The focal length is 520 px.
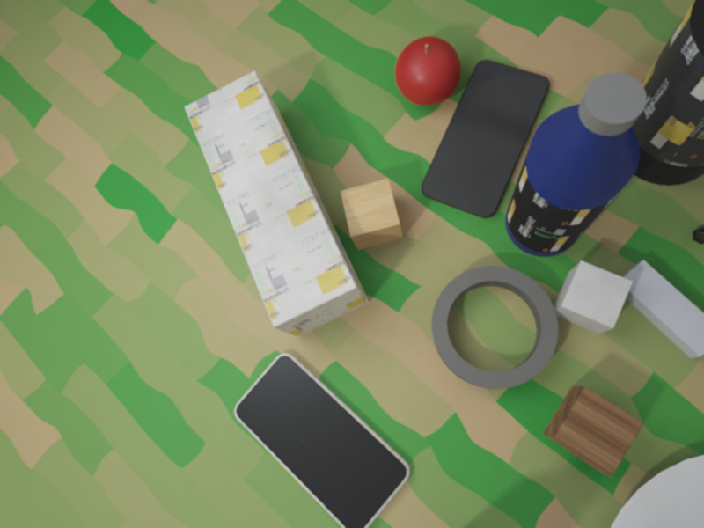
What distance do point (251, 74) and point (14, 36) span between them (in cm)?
37.1

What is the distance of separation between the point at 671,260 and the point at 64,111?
25.24 inches

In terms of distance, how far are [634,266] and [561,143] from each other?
0.632ft

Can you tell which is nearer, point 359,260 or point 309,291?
point 309,291

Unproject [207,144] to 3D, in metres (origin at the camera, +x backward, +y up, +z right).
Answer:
(-0.462, 0.106, -0.129)

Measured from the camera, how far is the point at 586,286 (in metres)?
0.409

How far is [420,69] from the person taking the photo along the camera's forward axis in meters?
0.464

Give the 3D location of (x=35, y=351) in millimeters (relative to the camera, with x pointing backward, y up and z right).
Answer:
(-523, -88, -320)

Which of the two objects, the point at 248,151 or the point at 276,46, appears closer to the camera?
the point at 248,151

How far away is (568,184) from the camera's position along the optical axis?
318 millimetres

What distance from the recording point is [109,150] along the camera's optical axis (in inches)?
22.27

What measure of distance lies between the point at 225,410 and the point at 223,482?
0.203 feet

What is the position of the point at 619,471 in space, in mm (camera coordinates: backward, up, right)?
(-410, -164, 212)

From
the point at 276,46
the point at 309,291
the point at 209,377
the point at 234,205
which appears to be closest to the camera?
the point at 309,291

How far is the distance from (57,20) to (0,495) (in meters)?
0.530

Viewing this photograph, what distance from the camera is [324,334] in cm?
47.7

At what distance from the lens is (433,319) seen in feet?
1.441

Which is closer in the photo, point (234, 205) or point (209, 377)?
point (234, 205)

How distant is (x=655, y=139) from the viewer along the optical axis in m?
0.407

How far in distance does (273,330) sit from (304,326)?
0.046m

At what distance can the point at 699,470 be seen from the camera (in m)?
0.386

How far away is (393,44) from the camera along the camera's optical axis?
537 mm

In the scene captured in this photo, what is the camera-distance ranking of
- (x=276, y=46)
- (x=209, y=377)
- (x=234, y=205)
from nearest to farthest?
(x=234, y=205) → (x=209, y=377) → (x=276, y=46)
